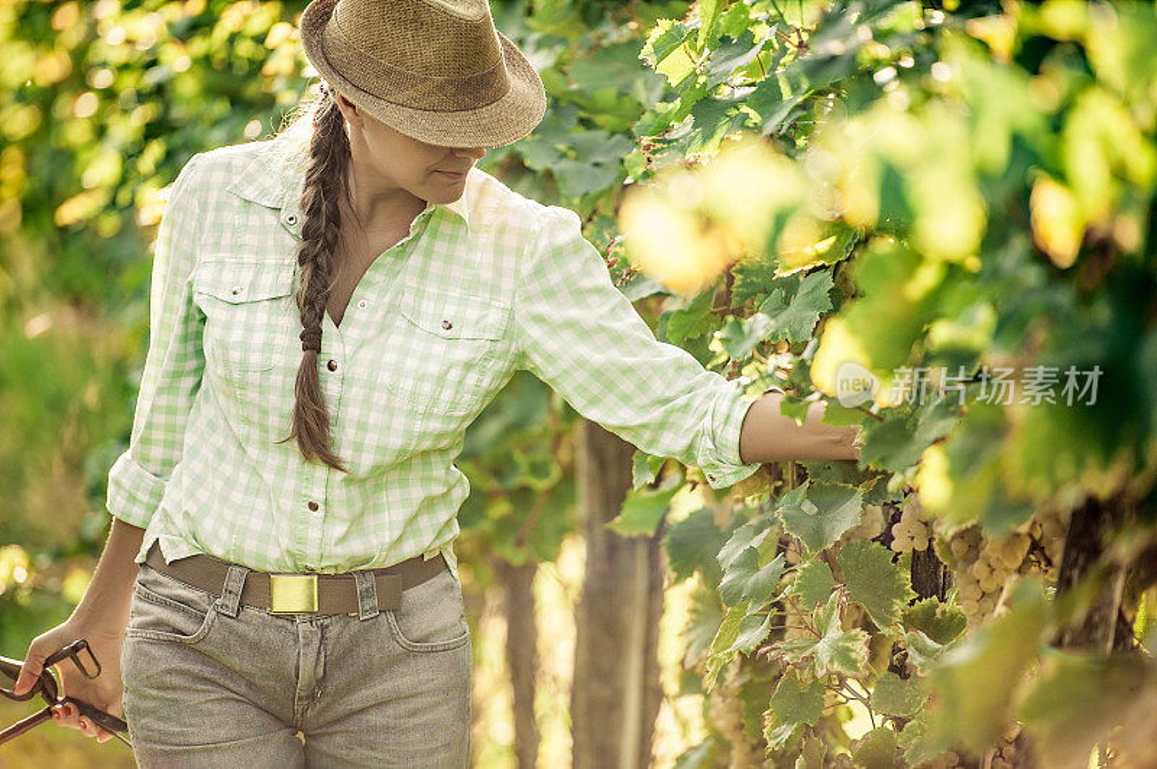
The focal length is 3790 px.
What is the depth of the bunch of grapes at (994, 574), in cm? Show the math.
Endpoints: (976, 527), (976, 624)
True size ≈ 9.6 cm
Size in the image = 624 - 527 = 97 px
Distance = focal length × true size / size in the image = 3790 × 9.6 / 97 = 375.1 cm
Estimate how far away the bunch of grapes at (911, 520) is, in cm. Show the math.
Endpoints: (910, 494), (910, 552)
True size ≈ 5.9 cm
Size in the image = 552 - 494 = 58 px
Distance = focal length × true size / size in the image = 3790 × 5.9 / 58 = 385.5 cm
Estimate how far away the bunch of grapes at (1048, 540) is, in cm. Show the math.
Endpoints: (1065, 510), (1050, 581)
True size ≈ 6.9 cm
Size in the image = √((1065 - 1050)² + (581 - 510)²) = 73 px
Distance = focal length × true size / size in the image = 3790 × 6.9 / 73 = 358.2 cm
